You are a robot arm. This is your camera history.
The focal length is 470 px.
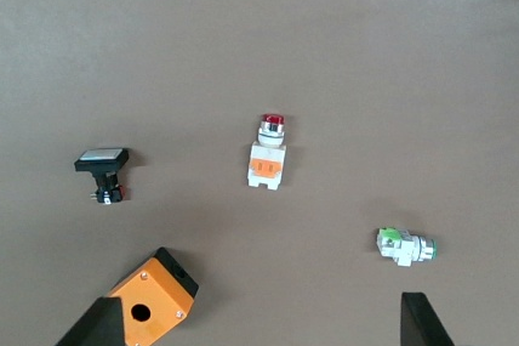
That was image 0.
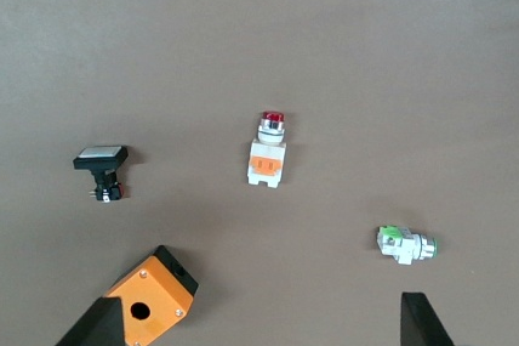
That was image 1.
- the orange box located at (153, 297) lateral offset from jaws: left by 14 cm
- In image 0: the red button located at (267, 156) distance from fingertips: 36 cm
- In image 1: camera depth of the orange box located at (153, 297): 50 cm
